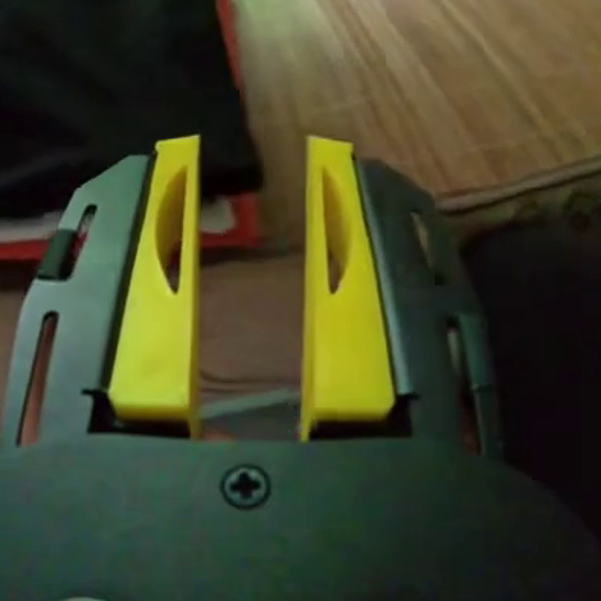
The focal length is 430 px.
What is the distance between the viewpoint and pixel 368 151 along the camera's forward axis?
0.301 meters

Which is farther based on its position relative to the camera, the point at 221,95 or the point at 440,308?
the point at 221,95

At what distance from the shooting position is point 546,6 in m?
0.373

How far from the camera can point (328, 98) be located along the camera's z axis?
1.054 feet

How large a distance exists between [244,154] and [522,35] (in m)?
0.352

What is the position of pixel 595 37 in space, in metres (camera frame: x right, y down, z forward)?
(0.343, -0.253, 0.355)

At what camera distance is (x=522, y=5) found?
372 mm

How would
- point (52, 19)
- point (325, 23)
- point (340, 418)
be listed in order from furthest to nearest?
point (325, 23)
point (52, 19)
point (340, 418)

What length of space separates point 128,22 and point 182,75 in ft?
0.188

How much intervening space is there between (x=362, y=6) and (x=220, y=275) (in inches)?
12.39

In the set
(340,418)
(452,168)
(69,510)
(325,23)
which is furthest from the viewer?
(325,23)

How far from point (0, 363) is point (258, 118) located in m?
0.265

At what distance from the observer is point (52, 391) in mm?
66

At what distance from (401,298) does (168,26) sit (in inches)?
9.26

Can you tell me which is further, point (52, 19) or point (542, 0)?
point (542, 0)

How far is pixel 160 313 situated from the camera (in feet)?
0.253

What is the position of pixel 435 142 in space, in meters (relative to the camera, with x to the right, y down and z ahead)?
(0.106, -0.114, 0.306)

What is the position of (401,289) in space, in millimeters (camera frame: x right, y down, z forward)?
(20, -2, 86)

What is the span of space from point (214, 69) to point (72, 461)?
22.8 cm

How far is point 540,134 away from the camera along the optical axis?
310mm

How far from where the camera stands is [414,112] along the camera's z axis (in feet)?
1.037

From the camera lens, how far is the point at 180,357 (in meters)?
0.073

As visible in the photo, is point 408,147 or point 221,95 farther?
point 408,147
